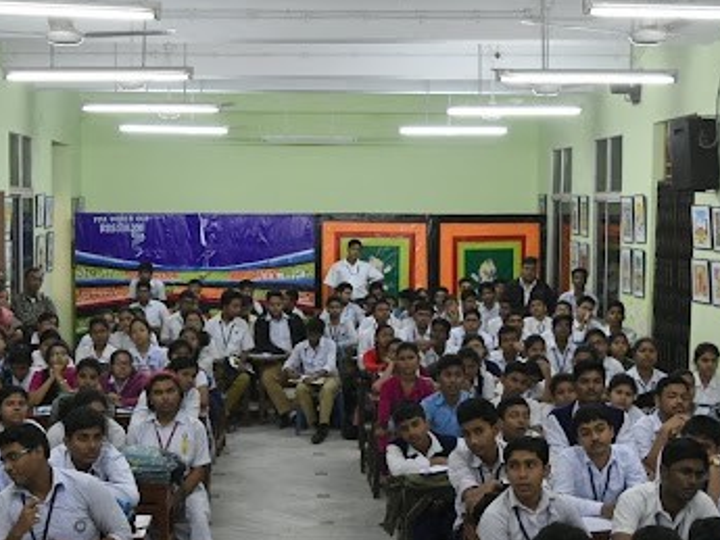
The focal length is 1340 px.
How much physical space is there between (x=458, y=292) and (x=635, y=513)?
527 inches

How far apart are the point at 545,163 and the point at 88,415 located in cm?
1524

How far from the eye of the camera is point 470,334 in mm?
12265

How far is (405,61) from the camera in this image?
15390 millimetres

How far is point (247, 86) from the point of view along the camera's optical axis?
18104mm

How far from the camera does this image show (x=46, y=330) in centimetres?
1175

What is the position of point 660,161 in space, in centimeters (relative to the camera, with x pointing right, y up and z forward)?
(316, 114, 1422)

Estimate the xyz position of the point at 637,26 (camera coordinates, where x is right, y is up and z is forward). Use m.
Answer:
(2.29, 2.01, 11.19)

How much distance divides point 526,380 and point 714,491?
103 inches

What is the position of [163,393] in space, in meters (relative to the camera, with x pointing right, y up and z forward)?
(-1.20, -0.75, 8.16)

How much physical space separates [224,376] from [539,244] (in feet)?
22.3

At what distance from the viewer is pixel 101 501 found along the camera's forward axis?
5.92m

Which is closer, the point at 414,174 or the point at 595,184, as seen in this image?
the point at 595,184

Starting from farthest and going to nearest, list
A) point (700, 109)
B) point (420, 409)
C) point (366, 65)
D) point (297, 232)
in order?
point (297, 232) > point (366, 65) > point (700, 109) > point (420, 409)

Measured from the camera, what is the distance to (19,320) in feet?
47.1

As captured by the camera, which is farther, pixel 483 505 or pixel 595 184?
pixel 595 184

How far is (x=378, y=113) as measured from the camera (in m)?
21.1

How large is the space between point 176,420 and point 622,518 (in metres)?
3.36

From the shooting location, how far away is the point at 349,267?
1897 centimetres

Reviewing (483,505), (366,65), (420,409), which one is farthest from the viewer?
(366,65)

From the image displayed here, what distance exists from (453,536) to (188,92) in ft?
42.7

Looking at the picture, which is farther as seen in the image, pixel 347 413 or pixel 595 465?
pixel 347 413

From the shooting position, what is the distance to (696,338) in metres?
12.8
